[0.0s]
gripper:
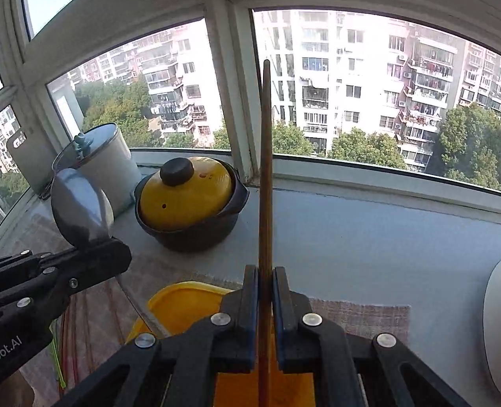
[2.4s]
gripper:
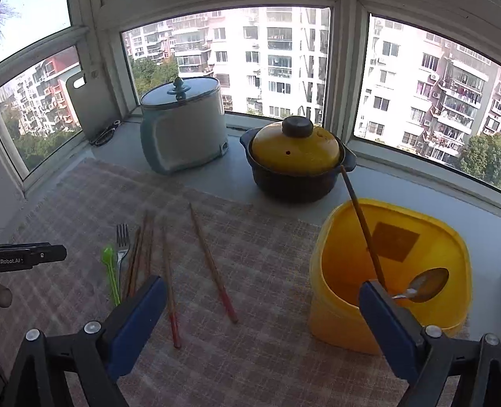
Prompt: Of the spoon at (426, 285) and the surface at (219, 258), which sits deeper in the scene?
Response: the surface at (219, 258)

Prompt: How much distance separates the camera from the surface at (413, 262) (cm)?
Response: 22.0 centimeters

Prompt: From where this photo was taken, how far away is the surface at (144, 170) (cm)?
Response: 50.4 centimeters

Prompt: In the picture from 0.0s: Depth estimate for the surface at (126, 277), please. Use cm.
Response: 34.6 centimeters

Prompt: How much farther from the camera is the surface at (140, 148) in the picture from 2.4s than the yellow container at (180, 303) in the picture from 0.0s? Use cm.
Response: 39.7 centimeters

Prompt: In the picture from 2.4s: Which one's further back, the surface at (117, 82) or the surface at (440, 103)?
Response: the surface at (117, 82)

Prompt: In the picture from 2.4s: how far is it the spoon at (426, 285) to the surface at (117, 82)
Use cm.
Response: 90.4 centimeters

